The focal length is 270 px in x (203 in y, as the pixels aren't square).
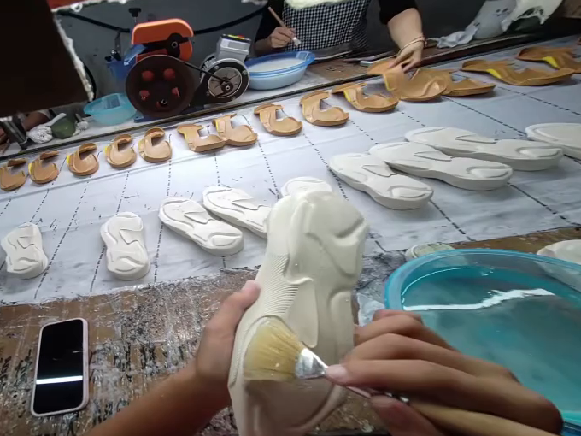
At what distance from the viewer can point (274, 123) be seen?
2.994ft

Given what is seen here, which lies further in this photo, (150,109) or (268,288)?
(150,109)

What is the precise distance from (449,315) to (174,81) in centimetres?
98.8

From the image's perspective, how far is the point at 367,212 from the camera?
640 mm

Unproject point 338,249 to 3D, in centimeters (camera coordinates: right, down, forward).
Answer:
(3.2, 3.2, 23.8)

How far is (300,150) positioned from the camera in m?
0.823

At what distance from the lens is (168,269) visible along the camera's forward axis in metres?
0.459

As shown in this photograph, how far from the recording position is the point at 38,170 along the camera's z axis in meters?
0.689

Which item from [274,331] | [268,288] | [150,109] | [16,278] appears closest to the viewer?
[274,331]

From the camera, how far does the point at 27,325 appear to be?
302 mm

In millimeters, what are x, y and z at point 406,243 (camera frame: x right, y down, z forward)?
(173, 62, 582)

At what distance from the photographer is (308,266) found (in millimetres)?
217

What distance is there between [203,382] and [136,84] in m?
1.010

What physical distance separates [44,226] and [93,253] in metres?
0.222

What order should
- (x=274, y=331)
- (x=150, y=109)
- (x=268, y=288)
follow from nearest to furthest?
1. (x=274, y=331)
2. (x=268, y=288)
3. (x=150, y=109)

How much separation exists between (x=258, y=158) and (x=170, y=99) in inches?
17.07

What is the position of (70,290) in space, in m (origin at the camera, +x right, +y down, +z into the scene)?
(-0.388, 0.180, 0.390)

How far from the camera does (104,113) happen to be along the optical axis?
94.2cm

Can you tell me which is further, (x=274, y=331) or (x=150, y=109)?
(x=150, y=109)

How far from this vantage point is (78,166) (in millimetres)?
720

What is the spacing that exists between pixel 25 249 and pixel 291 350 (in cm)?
61.1

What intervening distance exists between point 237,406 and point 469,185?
66.2cm
